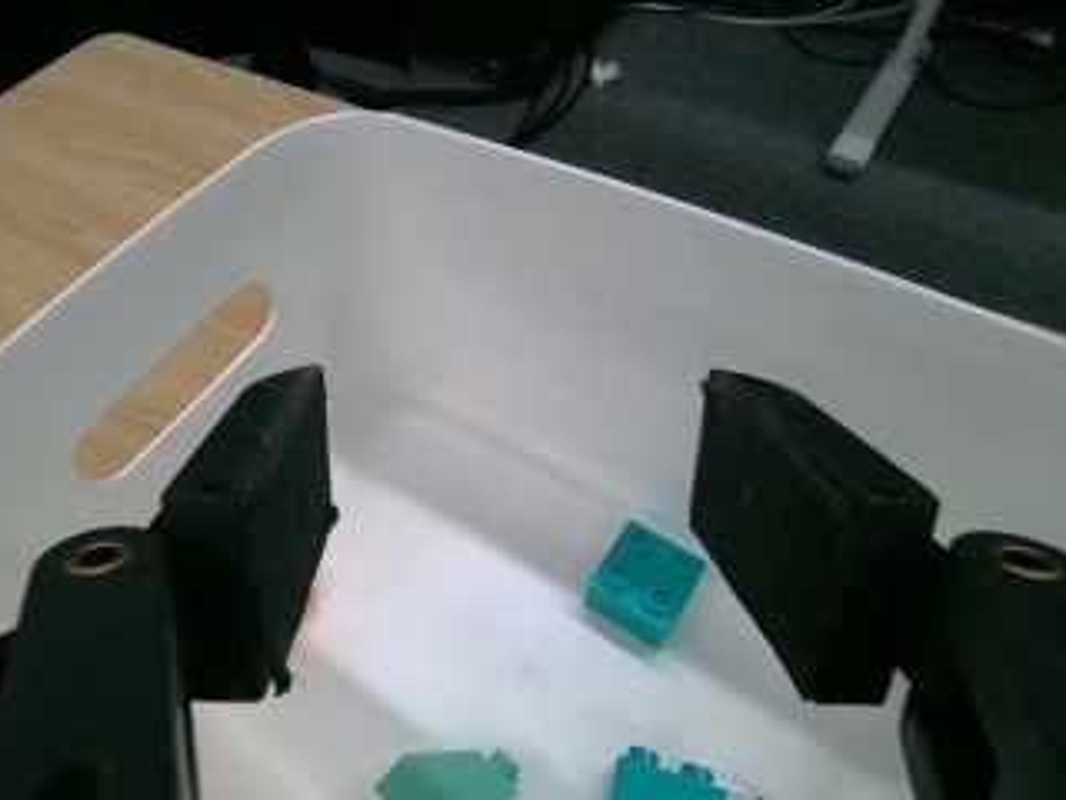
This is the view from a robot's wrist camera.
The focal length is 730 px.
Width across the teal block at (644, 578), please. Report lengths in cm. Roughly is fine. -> It measures about 3 centimetres.
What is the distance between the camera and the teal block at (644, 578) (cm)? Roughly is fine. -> Roughly 26 centimetres.
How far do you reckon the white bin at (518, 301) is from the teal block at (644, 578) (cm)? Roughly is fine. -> 11 centimetres or so.
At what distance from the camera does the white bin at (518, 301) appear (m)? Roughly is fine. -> The white bin at (518, 301) sits about 0.25 metres away.
